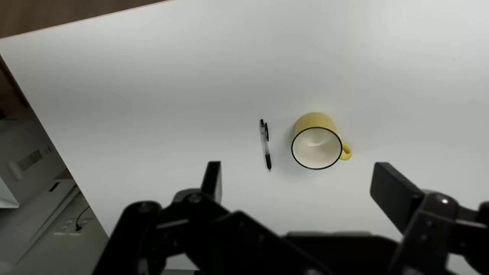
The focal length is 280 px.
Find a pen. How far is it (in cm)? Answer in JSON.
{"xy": [264, 125], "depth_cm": 63.2}
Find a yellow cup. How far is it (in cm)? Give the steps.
Location: (318, 147)
Edge pixels: (299, 118), (330, 165)
Apparent span = sqrt((330 - 299)^2 + (165 - 118)^2) = 56 px
True span ≈ 11.5 cm
Distance from the camera = focal length * true span / apparent span = 280 * 11.5 / 56 = 57.5 cm
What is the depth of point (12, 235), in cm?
119.7
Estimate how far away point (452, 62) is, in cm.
50.9
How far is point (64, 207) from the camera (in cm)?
129.9
